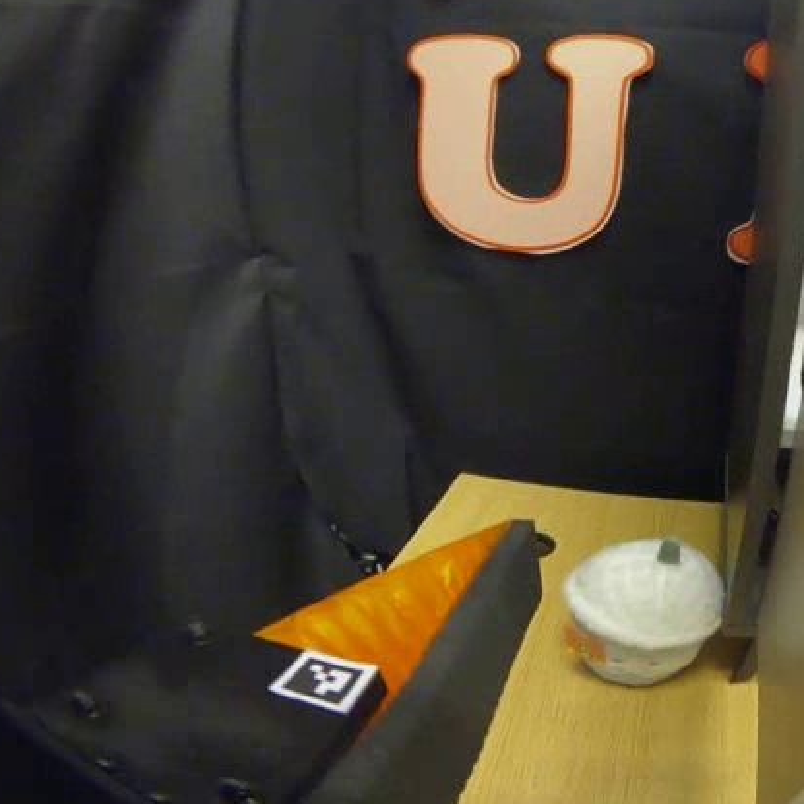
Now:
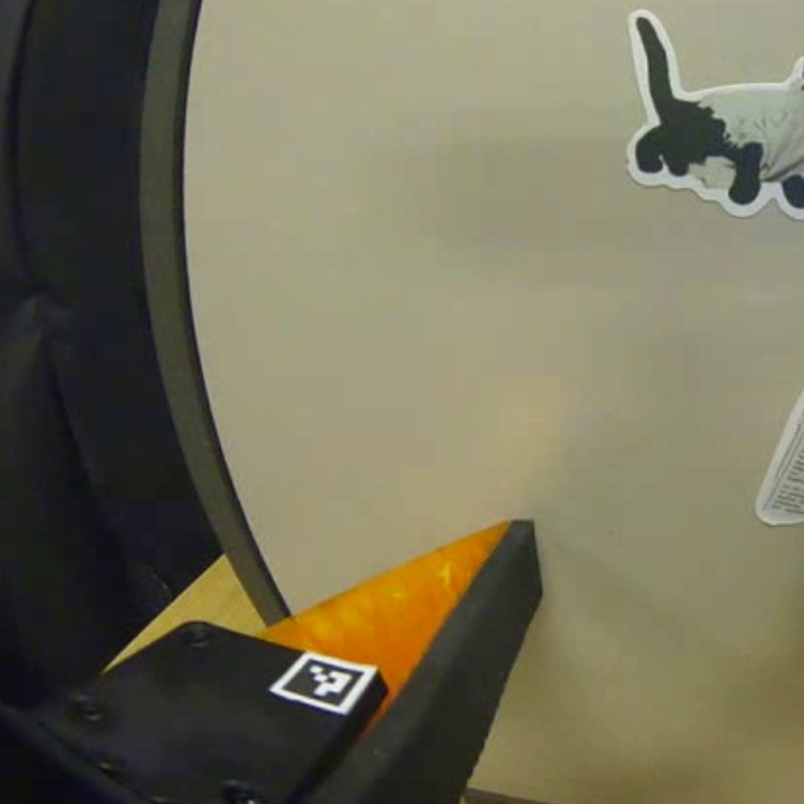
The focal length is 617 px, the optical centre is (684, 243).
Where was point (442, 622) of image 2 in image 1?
on the gripper
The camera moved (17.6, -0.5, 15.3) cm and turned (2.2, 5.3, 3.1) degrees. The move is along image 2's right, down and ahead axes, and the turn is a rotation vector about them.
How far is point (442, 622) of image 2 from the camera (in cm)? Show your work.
In image 1: it moves with the camera, so can't triangulate
Depth by eye: about 9.1 cm
